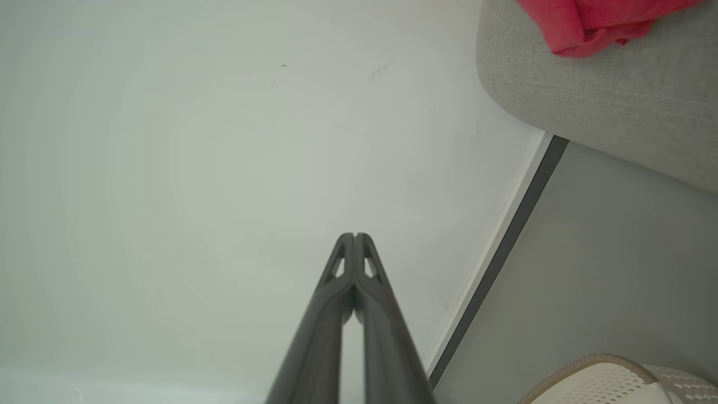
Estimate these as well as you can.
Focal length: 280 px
Operator: Of the sofa at x=605, y=101 and the point at x=123, y=197, which one is farther from the camera?
Robot: The point at x=123, y=197
Operator: Work out how far the point at x=458, y=267 is from the camera's viewpoint. (in inches)
Robot: Roughly 29.2 in
Operator: I need to know which of the point at x=65, y=157 and the point at x=81, y=265 is farther from the camera.
Robot: The point at x=81, y=265
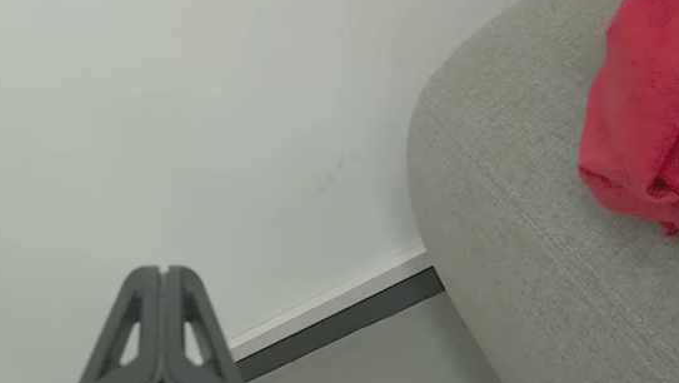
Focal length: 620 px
Operator: Of the seat at x=647, y=372 and the point at x=370, y=83, which one is farther from the camera?
Robot: The point at x=370, y=83
Operator: Work out how far the point at x=104, y=53 is from the camera's viewpoint. (in inches)
Robot: Roughly 21.3 in
Operator: I need to know which of the point at x=598, y=328 and the point at x=389, y=60 is farther from the camera.
Robot: The point at x=389, y=60
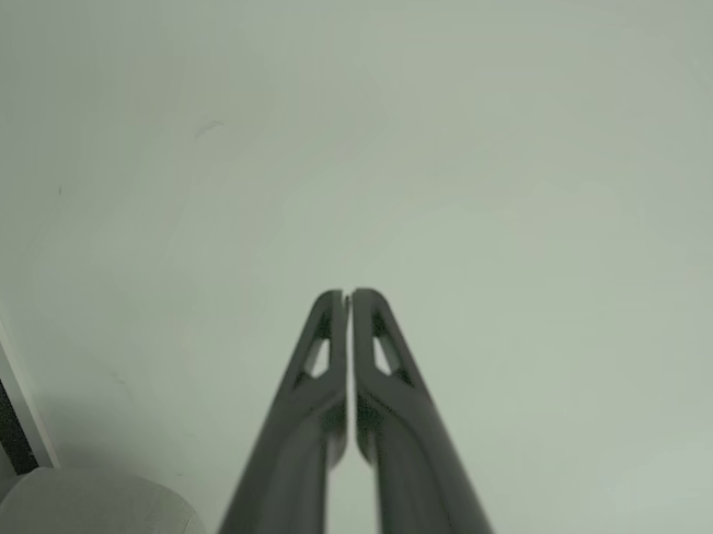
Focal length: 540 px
Operator: Of the point at x=634, y=230 and the point at x=464, y=3, which one is farther from the camera?
Robot: The point at x=634, y=230
Operator: Work out how far the point at x=595, y=24 is from the camera's viewpoint. (in inches)
Robot: Roughly 20.6 in
Operator: I need to know which of the point at x=567, y=408 and the point at x=634, y=95 is farther from the camera.
Robot: The point at x=567, y=408
